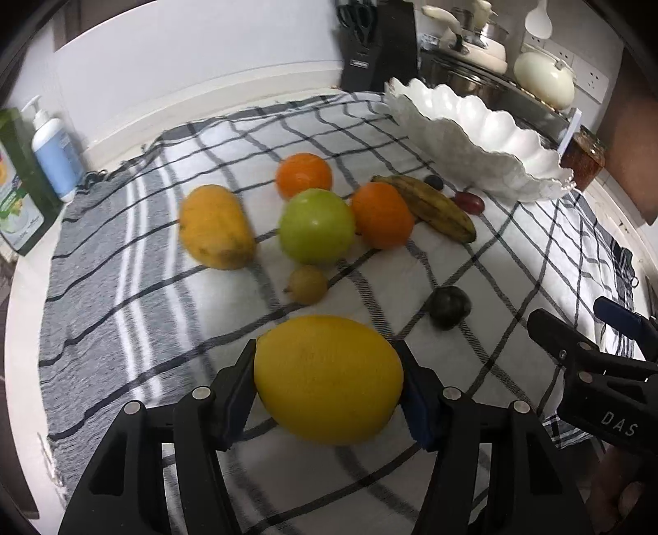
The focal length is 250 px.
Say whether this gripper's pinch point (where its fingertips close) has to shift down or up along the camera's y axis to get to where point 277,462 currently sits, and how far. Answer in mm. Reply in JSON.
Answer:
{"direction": "down", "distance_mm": 57}

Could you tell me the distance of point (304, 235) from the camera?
0.138 m

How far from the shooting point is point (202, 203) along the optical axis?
151 millimetres

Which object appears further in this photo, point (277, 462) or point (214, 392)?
point (277, 462)

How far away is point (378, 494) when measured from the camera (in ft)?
0.308

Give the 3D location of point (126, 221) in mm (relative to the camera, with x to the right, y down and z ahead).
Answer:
(-198, -58, 188)

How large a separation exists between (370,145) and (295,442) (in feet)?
0.972

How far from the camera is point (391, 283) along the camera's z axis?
0.163 metres

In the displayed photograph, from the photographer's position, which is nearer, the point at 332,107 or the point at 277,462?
the point at 277,462

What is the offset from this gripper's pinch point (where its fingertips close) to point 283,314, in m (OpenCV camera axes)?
(-0.025, -0.014, 0.017)

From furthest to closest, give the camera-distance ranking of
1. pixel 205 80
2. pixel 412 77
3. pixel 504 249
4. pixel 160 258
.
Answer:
pixel 412 77 > pixel 205 80 > pixel 504 249 > pixel 160 258

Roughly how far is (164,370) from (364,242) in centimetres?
16.0

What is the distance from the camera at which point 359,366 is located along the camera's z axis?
7.9cm

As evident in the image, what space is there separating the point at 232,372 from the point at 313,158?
16.5 centimetres

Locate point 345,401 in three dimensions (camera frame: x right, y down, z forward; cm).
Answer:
(0.6, 3.9, 7.4)

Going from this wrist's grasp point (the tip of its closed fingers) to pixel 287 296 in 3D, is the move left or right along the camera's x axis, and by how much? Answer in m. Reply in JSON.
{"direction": "left", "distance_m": 0.023}

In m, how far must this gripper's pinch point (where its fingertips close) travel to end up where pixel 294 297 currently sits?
0.034

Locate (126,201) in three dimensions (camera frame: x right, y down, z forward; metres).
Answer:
(-0.220, -0.087, 0.204)

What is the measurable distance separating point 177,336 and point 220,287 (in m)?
0.043

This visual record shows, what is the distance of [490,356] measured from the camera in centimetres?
13.7

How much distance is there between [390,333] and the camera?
0.474 feet

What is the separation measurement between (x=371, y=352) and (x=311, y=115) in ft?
1.145

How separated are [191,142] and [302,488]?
37.7 cm

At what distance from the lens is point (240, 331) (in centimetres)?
14.0

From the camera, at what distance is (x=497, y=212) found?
22.1 cm

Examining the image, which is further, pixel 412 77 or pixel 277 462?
pixel 412 77

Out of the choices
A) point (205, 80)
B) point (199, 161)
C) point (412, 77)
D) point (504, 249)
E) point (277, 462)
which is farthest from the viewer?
point (412, 77)
